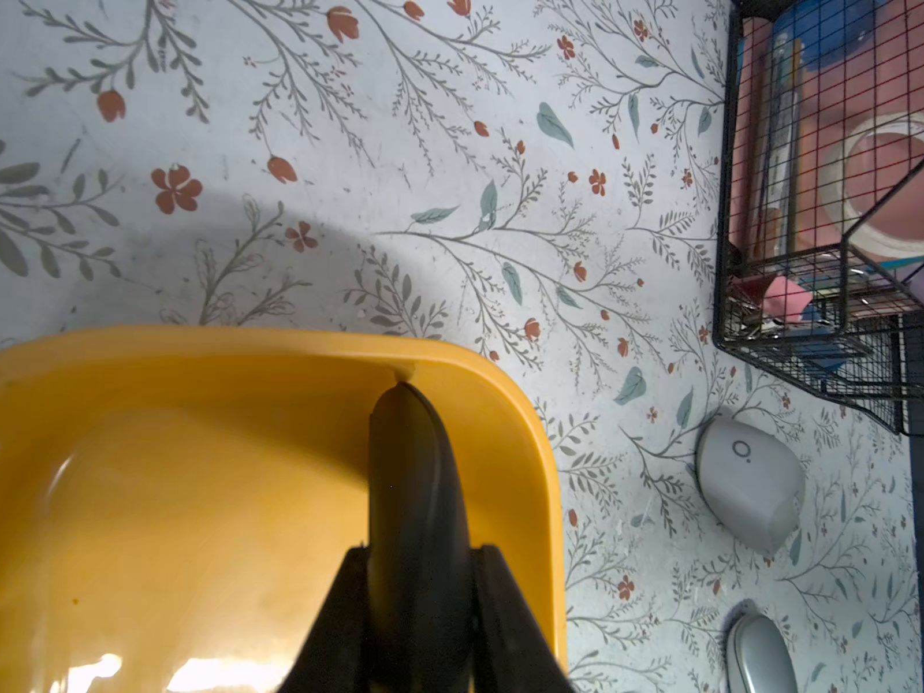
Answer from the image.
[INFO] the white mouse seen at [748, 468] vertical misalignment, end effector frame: 98 millimetres down
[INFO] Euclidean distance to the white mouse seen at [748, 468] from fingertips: 277 millimetres
